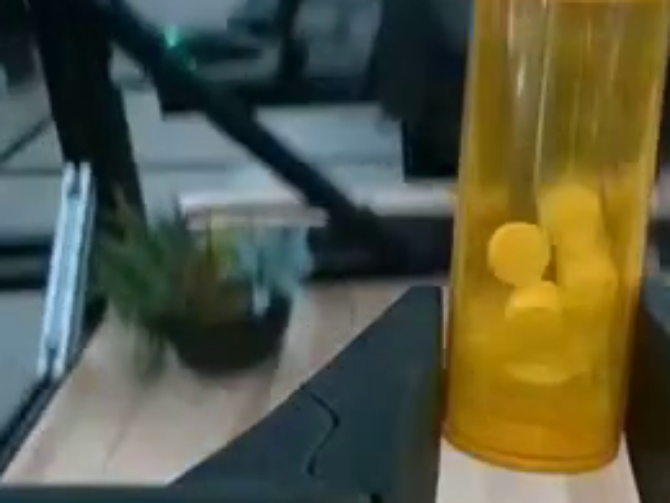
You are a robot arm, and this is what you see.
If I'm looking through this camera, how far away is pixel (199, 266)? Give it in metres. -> approximately 0.532 m
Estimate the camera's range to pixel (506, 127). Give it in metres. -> approximately 0.091 m
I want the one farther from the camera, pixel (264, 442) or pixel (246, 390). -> pixel (246, 390)
